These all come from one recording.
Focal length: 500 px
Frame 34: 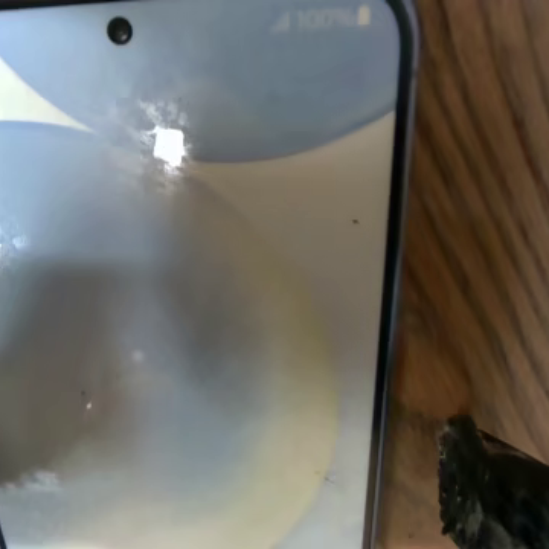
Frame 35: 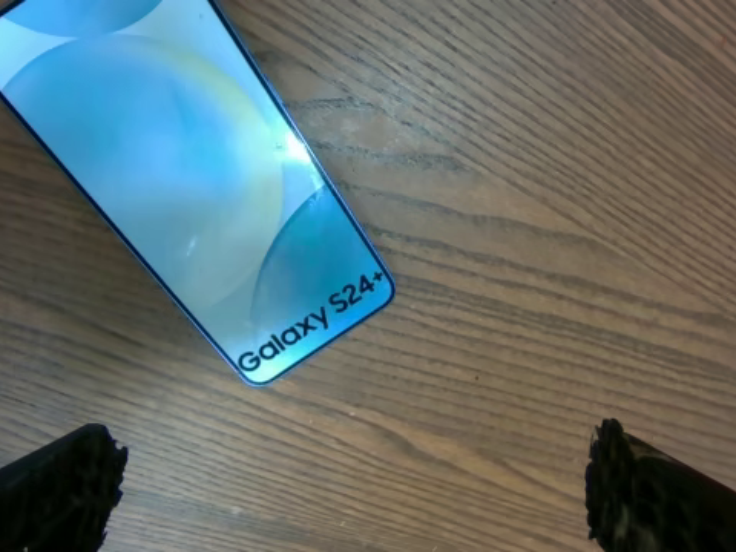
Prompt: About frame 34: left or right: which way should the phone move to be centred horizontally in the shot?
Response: Right

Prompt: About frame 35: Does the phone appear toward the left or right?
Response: Left

